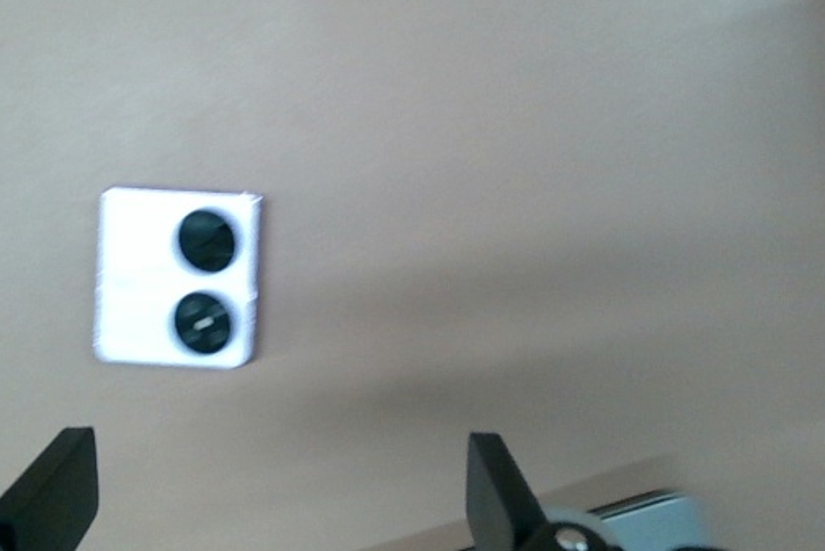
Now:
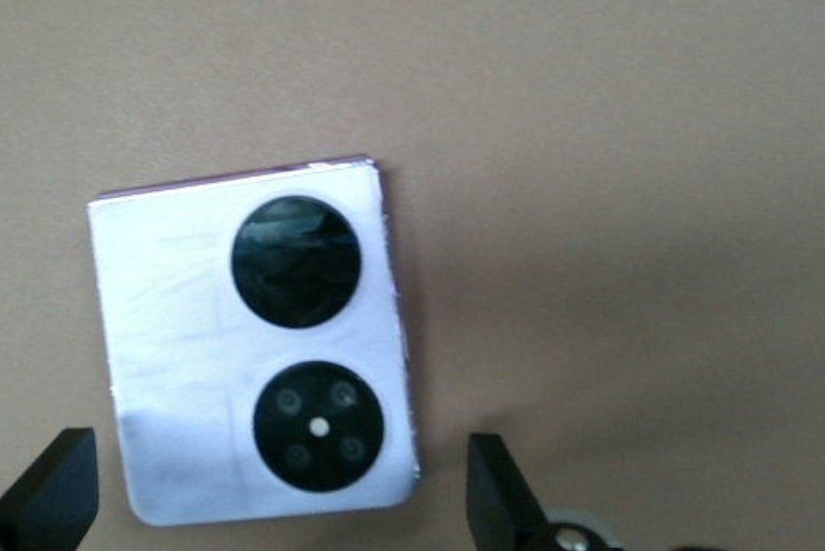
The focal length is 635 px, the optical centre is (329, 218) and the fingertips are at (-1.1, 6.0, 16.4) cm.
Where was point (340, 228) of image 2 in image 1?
[229, 230]
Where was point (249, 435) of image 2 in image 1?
[166, 322]
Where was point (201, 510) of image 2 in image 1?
[134, 356]
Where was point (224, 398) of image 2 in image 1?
[158, 302]
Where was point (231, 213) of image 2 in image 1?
[179, 210]
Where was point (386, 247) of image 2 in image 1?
[251, 244]
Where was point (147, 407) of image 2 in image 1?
[117, 301]
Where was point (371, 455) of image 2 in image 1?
[226, 342]
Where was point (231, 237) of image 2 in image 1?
[178, 222]
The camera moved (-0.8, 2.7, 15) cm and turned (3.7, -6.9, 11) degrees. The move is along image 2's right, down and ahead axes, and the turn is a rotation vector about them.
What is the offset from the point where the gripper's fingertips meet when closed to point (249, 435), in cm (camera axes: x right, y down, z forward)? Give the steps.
Same point in image 1: (166, 322)
Lens distortion: small
Corrected for the turn = (166, 322) rotated by (-3.7, 6.9, -11) degrees = (270, 384)
Disparity in y = 384 − 435 = -51 px
Pixels from centre = 384 − 218 = 166 px
Depth = (focal length × move down − pixels from centre × move ahead) / disparity = (635 × 2.7 − 166 × 15) / (-51) = (1714.5 − 2490) / (-51) = -775.5 / (-51) = 15.2 cm
Right of the camera = (x − centre x) × depth / focal length = (249 − 329) × 15.2 / 635 = -1.9 cm
Down from the camera = (y − centre y) × depth / focal length = (435 − 218) × 15.2 / 635 = 5.2 cm
Offset = (right, down, depth) − fingertips = (-1.9, 5.2, 15.2) − (-1.1, 6.0, 16.4) = (-0.8, -0.8, -1.2) cm
Between the fingers? yes
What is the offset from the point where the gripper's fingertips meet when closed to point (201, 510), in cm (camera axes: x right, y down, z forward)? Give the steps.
Same point in image 1: (134, 356)
Lens distortion: small
Corrected for the turn = (134, 356) rotated by (-3.7, 6.9, -11) degrees = (245, 422)
Disparity in y = 422 − 510 = -88 px
Pixels from centre = 422 − 218 = 204 px
Depth = (focal length × move down − pixels from centre × move ahead) / disparity = (635 × 2.7 − 204 × 15) / (-88) = (1714.5 − 3060) / (-88) = -1345.5 / (-88) = 15.3 cm
Right of the camera = (x − centre x) × depth / focal length = (201 − 329) × 15.3 / 635 = -3.1 cm
Down from the camera = (y − centre y) × depth / focal length = (510 − 218) × 15.3 / 635 = 7.0 cm
Offset = (right, down, depth) − fingertips = (-3.1, 7.0, 15.3) − (-1.1, 6.0, 16.4) = (-2.0, 1.0, -1.1) cm
Between the fingers? maybe
